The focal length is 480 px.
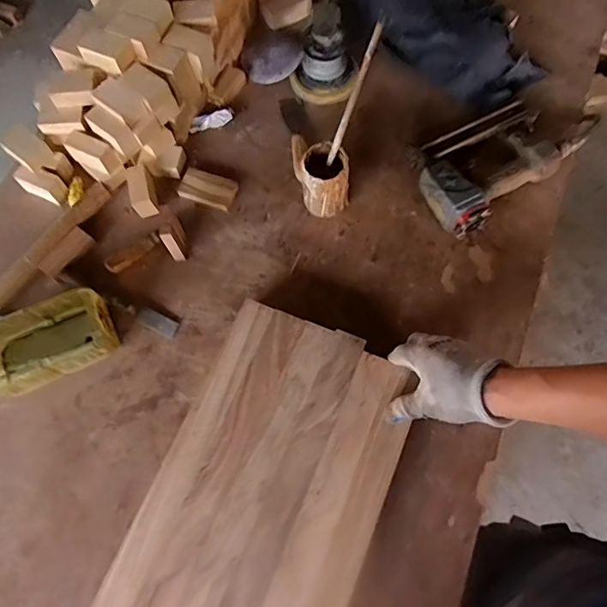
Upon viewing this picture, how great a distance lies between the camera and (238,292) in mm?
687

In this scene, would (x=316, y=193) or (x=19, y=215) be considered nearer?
(x=316, y=193)

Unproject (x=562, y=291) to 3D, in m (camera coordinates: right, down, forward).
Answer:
(0.770, -0.037, 1.424)

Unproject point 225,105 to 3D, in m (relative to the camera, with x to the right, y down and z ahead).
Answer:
(-0.127, -0.322, 0.777)

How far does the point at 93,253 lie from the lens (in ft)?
2.255

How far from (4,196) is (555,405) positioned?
0.781m

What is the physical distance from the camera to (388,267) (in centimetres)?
69.5

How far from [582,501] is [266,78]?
1.273 meters

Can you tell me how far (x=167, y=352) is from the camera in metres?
0.659

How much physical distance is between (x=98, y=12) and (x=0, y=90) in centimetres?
122.1

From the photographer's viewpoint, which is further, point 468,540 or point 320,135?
point 320,135

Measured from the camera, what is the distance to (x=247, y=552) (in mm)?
536

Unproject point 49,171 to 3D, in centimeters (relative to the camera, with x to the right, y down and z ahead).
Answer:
(-37.2, -19.4, 70.1)

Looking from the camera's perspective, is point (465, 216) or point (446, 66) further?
point (446, 66)

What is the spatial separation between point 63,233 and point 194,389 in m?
0.292

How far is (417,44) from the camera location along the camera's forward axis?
77.0 cm

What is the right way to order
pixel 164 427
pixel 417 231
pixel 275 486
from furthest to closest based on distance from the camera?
pixel 417 231 → pixel 164 427 → pixel 275 486

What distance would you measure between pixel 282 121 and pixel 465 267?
0.369 metres

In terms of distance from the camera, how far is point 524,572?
0.574 m

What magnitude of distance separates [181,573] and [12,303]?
0.424 m

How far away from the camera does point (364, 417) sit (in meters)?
0.581

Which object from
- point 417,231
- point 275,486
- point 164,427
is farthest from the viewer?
point 417,231

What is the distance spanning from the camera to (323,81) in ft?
2.521
